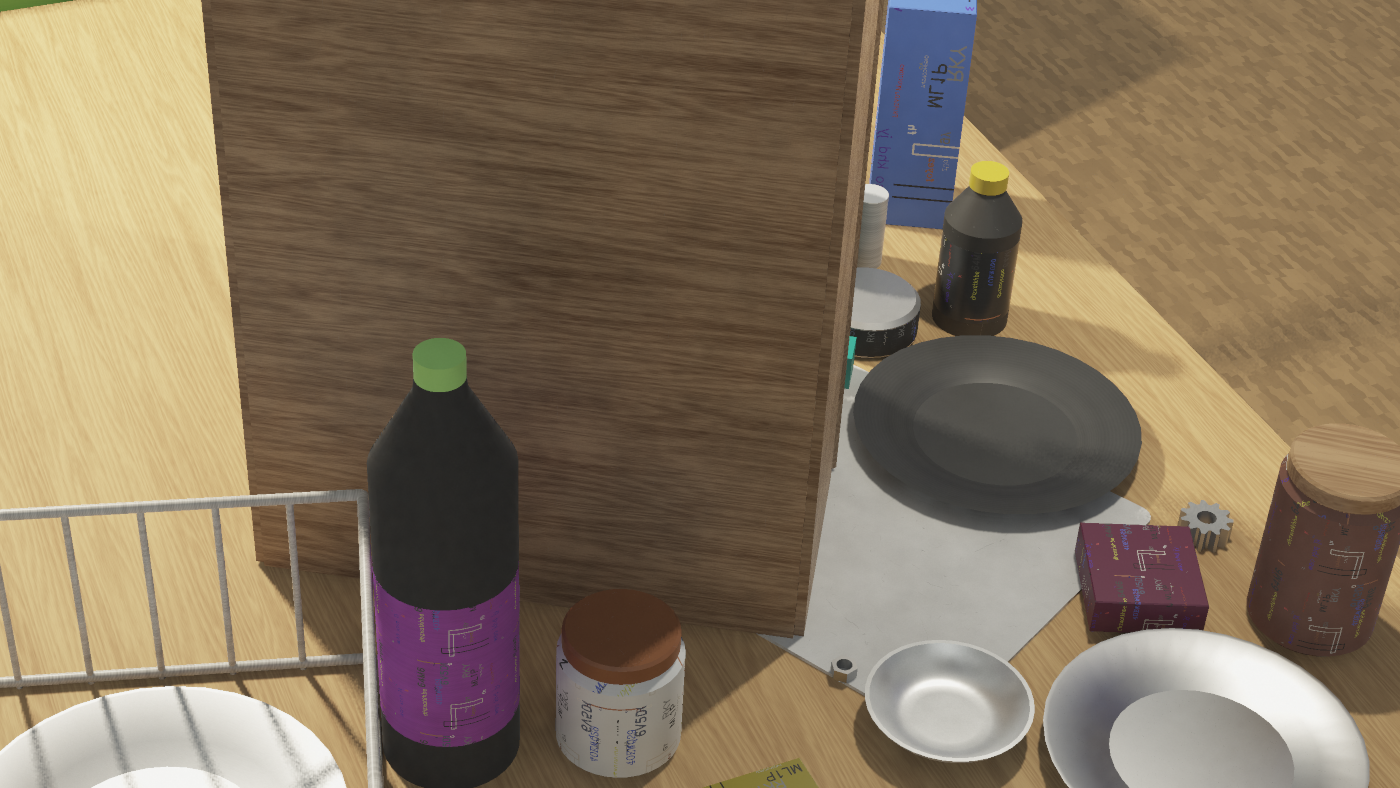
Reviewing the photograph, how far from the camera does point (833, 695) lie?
1539 millimetres

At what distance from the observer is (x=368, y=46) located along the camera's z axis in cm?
134.6

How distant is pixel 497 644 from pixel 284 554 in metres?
0.265

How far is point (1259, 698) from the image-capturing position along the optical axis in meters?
1.544

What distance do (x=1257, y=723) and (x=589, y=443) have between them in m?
0.479

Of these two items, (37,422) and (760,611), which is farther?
(37,422)

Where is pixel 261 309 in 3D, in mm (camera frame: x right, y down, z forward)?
(-280, -54, 1475)

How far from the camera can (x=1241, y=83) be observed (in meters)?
3.880

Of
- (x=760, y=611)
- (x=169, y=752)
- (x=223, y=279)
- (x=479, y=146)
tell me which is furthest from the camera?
(x=223, y=279)

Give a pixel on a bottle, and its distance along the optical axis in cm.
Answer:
(978, 255), 181.6 cm

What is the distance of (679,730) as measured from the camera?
4.861 ft

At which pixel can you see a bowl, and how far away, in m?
(949, 701), 1.530 m

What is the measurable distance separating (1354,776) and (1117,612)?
194mm

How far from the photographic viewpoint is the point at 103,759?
4.772 ft

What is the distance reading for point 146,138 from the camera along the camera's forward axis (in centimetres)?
205.1

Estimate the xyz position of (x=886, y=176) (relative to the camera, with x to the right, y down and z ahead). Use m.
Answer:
(0.158, -0.184, 1.963)

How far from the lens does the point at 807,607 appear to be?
1580 millimetres

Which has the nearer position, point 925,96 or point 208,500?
point 208,500

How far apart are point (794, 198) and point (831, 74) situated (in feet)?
0.285
